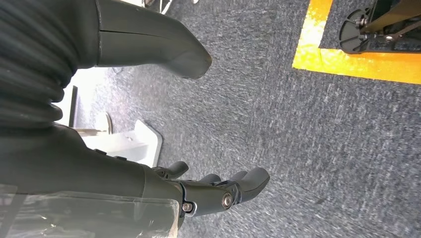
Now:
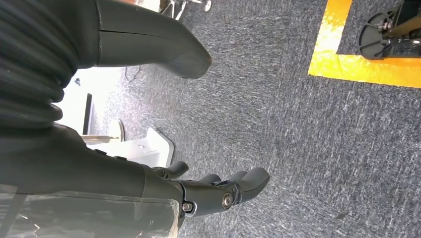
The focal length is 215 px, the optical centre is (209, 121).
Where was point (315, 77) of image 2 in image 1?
[298, 70]
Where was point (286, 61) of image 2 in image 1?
[272, 54]
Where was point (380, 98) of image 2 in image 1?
[357, 90]
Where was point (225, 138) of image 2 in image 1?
[213, 129]
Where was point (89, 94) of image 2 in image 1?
[74, 87]
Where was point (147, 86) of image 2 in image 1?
[135, 78]
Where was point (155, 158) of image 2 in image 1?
[143, 151]
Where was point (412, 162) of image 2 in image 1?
[383, 149]
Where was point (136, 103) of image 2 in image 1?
[124, 95]
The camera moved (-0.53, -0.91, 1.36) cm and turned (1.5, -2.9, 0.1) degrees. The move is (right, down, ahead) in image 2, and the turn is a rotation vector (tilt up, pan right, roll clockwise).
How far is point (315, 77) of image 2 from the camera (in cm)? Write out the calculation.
In image 1: (298, 70)
Lens distortion: small
With the camera's turn undone = (298, 70) rotated by (-1.5, 2.9, -0.1) degrees = (310, 75)
Parallax in x = 310 - 315 = -5 px, too small to triangulate
Depth ~ 55.5 cm
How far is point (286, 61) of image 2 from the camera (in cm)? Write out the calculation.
In image 1: (272, 54)
Lens distortion: small
With the camera's turn undone = (272, 54) rotated by (-1.5, 2.9, -0.1) degrees = (283, 59)
Parallax in x = 283 - 286 = -3 px, too small to triangulate
Depth ~ 61.7 cm
